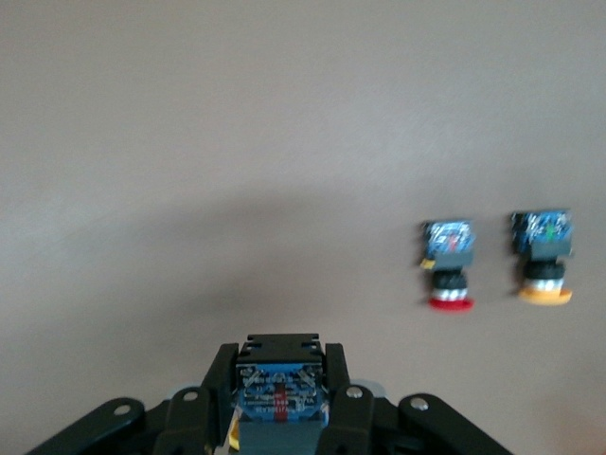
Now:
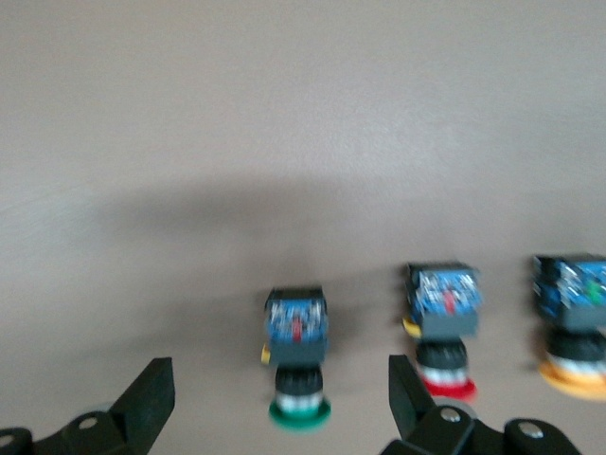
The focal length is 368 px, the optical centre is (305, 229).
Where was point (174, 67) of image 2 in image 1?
[258, 95]
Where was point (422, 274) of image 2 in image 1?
[432, 226]
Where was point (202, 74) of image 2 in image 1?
[277, 98]
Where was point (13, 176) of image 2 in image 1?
[150, 174]
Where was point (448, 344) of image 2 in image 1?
[451, 272]
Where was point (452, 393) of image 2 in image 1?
[453, 306]
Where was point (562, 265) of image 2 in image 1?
[530, 217]
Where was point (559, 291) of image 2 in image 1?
[527, 234]
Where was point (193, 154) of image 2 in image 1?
[272, 152]
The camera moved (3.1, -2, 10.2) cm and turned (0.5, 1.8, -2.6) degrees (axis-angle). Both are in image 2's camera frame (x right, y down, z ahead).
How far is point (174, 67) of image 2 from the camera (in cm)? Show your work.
Same point in image 1: (258, 95)
Lens distortion: small
With the camera's turn undone = (258, 95) rotated by (-0.5, -1.8, 2.6) degrees = (252, 96)
Parallax in x = 252 - 174 = 78 px
Pixels from centre = 252 - 305 = -53 px
Depth = (focal length × move right - pixels from centre × move ahead) / parallax = (368 × 3.1 - (-53) × 10.2) / 78 = (1140.8 - (-540.6)) / 78 = 1681.4 / 78 = 21.6 cm
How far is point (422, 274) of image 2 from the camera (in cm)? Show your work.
Same point in image 1: (432, 226)
Lens distortion: small
With the camera's turn undone = (432, 226) rotated by (-0.5, -1.8, 2.6) degrees = (419, 235)
Parallax in y = 235 - 274 = -39 px
Pixels from centre = 235 - 229 = 6 px
Depth = (focal length × move down - pixels from centre × move ahead) / parallax = (368 × (-2) - 6 × 10.2) / (-39) = (-736 - 61.2) / (-39) = -797.2 / (-39) = 20.4 cm
